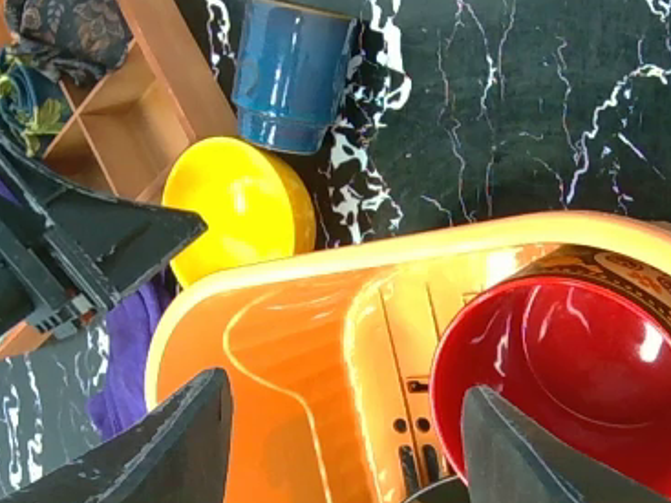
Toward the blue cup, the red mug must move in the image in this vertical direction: up.
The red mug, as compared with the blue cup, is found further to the right in the image.
